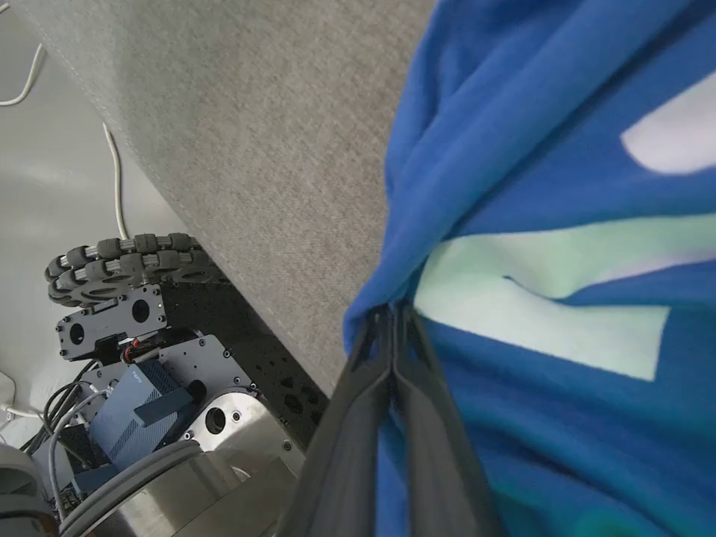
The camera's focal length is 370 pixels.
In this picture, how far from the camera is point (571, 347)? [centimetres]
8.4 cm.
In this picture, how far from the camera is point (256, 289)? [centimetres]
14.5 cm.
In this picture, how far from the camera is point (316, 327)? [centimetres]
12.9 cm.
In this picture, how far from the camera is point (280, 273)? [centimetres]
13.7 cm.
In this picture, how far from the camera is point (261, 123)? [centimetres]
13.6 cm.
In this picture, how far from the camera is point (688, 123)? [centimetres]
6.9 cm.
